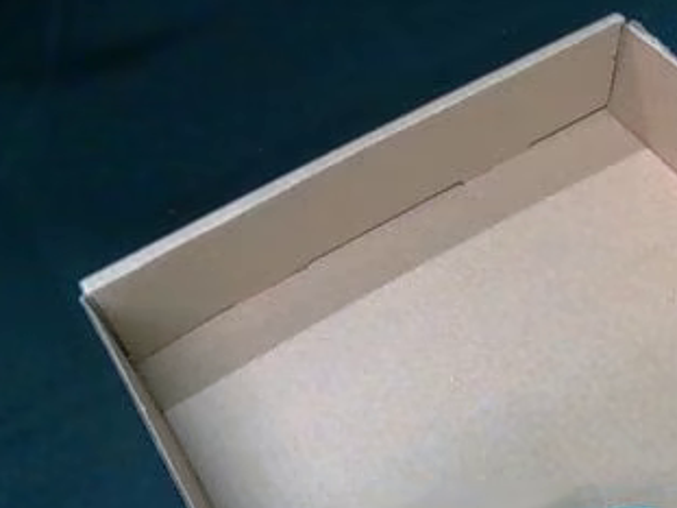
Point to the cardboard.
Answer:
(364, 199)

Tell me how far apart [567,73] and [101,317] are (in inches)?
6.85

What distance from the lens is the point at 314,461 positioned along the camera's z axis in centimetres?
25.0

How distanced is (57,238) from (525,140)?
0.17 meters

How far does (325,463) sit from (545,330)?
0.266 ft

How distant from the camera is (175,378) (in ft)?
0.89

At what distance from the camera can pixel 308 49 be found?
0.36 meters

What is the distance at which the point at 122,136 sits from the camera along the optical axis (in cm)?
33.8

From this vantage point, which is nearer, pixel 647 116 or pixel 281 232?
pixel 281 232

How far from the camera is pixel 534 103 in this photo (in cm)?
29.8

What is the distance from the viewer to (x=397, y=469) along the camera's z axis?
0.25 m

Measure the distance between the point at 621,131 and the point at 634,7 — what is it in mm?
72

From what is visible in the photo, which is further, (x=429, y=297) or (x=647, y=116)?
(x=647, y=116)

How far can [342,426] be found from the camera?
25.6 centimetres

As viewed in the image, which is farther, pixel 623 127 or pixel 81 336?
pixel 623 127

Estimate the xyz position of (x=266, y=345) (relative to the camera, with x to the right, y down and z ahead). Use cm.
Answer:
(-2.3, 3.0, 27.5)

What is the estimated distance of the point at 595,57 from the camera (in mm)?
298

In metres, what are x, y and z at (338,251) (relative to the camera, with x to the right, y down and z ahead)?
(0.000, 0.000, 0.293)
